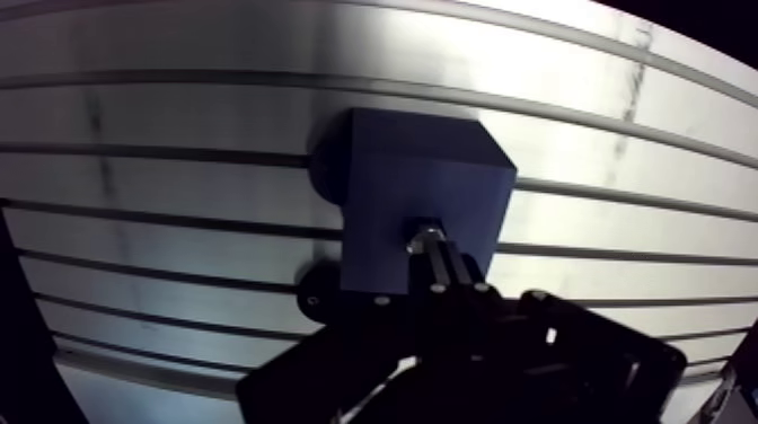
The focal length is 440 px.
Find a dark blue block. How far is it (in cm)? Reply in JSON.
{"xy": [432, 169], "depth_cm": 18.4}
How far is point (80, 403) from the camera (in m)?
0.380
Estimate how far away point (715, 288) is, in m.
0.322
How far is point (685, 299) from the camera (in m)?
0.330
